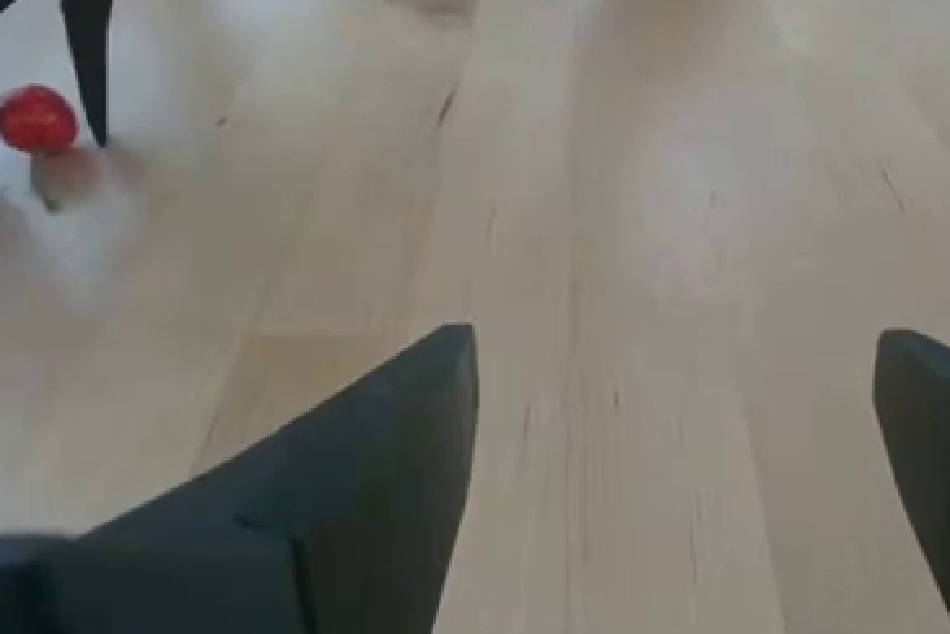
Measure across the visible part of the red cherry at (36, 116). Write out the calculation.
Real size: about 2.5 cm
Edge pixels: (36, 84), (36, 152)
Apparent size = 152 - 84 = 68 px
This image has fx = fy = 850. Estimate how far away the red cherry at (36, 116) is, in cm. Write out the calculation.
Depth = focal length * real size / apparent size = 850 * 2.5 / 68 = 31.2 cm
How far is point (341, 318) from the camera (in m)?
0.253
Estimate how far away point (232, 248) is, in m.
0.277
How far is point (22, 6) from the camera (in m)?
0.412
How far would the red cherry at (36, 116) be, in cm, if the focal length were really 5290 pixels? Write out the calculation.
Depth = focal length * real size / apparent size = 5290 * 2.5 / 68 = 194.5 cm
